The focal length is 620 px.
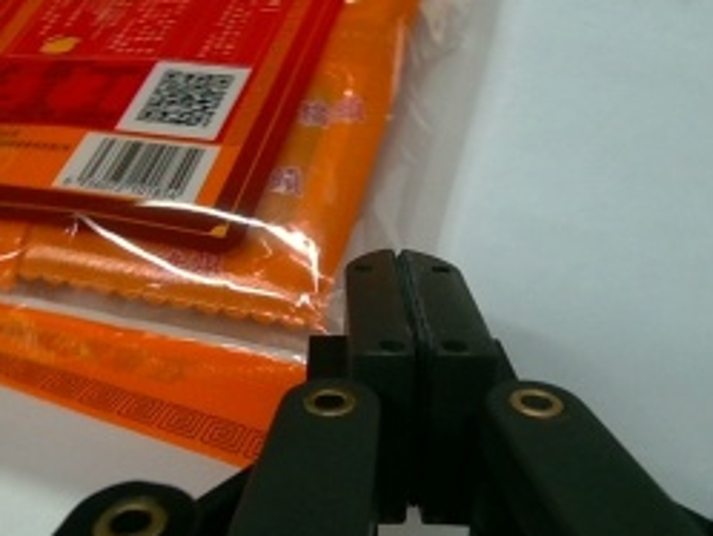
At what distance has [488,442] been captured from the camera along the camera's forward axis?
0.233 feet

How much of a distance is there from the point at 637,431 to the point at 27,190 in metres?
0.145

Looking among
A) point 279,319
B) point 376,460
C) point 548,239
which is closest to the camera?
point 376,460

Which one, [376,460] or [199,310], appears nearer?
[376,460]

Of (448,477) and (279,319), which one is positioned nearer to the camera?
(448,477)

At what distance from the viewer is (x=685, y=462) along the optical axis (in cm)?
12.2

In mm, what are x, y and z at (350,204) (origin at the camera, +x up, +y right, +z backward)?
(14, -1, -142)

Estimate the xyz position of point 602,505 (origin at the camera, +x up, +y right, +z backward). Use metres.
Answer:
(-0.021, 0.022, -0.056)

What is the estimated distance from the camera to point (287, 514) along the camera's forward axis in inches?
2.18

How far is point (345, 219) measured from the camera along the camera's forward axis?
5.43 inches

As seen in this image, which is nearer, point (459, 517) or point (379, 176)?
point (459, 517)

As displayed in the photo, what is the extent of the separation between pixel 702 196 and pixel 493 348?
10.1 cm

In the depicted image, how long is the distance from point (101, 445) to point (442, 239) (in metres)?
0.091

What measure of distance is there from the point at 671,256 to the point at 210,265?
0.105m

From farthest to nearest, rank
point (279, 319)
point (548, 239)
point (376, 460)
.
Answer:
point (548, 239) → point (279, 319) → point (376, 460)

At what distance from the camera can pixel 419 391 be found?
8.1 cm

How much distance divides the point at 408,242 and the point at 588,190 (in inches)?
1.84

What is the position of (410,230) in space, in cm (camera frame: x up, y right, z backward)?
(0.9, 1.3, -15.3)

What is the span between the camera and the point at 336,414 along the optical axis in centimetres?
7.1

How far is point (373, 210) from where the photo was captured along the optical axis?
15.7 cm

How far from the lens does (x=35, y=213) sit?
0.466 feet

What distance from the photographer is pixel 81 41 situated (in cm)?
16.8
